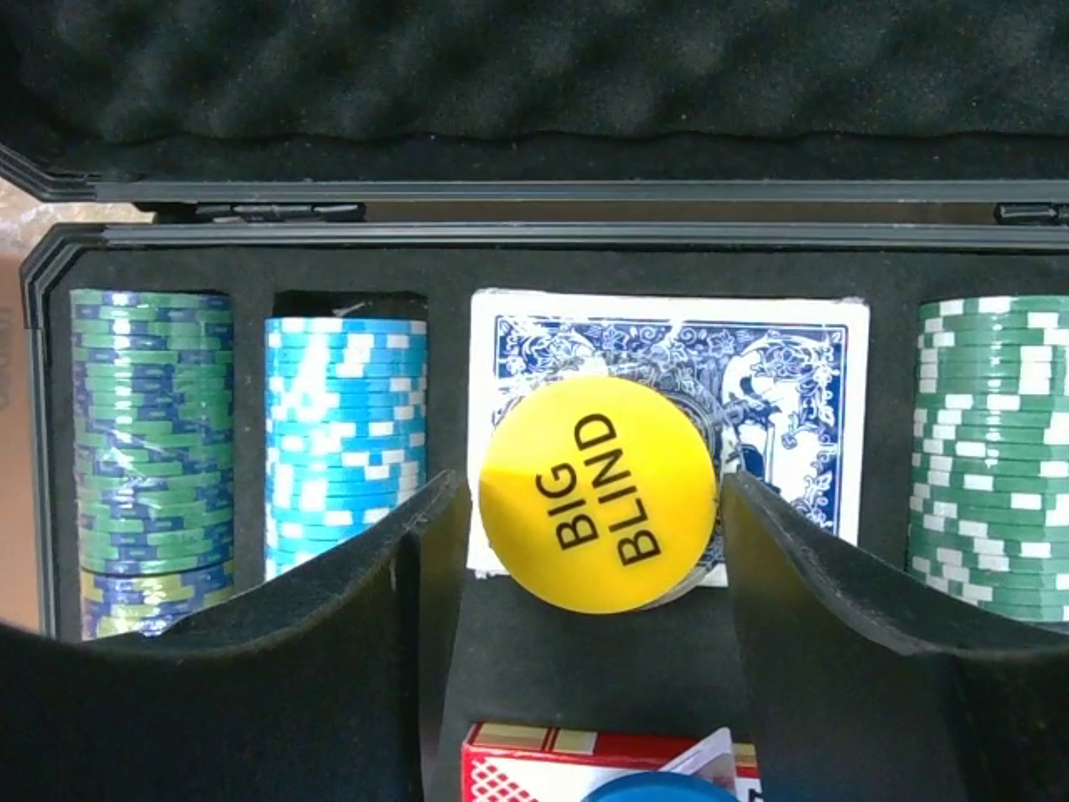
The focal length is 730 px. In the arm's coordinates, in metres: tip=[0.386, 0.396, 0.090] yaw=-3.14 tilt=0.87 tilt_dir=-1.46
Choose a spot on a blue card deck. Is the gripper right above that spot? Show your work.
Blue card deck: at (784, 376)
Going straight down, the gripper lands at: (595, 486)
Error right in the image ≈ 0.040 m
Error up in the image ≈ 0.023 m
Image right, in the arm's axes = (cos(yaw), sin(yaw)) = (cos(-3.14), sin(-3.14)) = (-1.000, -0.002)
Image up, in the arm's axes = (-sin(yaw), cos(yaw)) = (0.002, -1.000)
Move = error right * image right + error up * image up = 0.040 * (-1.000, -0.002) + 0.023 * (0.002, -1.000) = (-0.040, -0.023) m
New position = tip + move = (0.386, 0.396) + (-0.040, -0.023) = (0.346, 0.373) m
Distance to move = sqrt((-0.040)^2 + (-0.023)^2) = 0.046 m
Lined up (within 0.02 m)? 0.046 >= 0.02, so no
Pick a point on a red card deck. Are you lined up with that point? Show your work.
Red card deck: at (550, 761)
Going straight down, the gripper lands at: (595, 486)
Error right in the image ≈ -0.013 m
Error up in the image ≈ -0.068 m
Image right, in the arm's axes = (cos(yaw), sin(yaw)) = (cos(-3.14), sin(-3.14)) = (-1.000, -0.002)
Image up, in the arm's axes = (-sin(yaw), cos(yaw)) = (0.002, -1.000)
Move = error right * image right + error up * image up = -0.013 * (-1.000, -0.002) + (-0.068) * (0.002, -1.000) = (0.013, 0.068) m
New position = tip + move = (0.386, 0.396) + (0.013, 0.068) = (0.399, 0.464) m
Distance to move = sqrt(0.013^2 + 0.068^2) = 0.069 m
Lined up (within 0.02 m)? 0.069 >= 0.02, so no
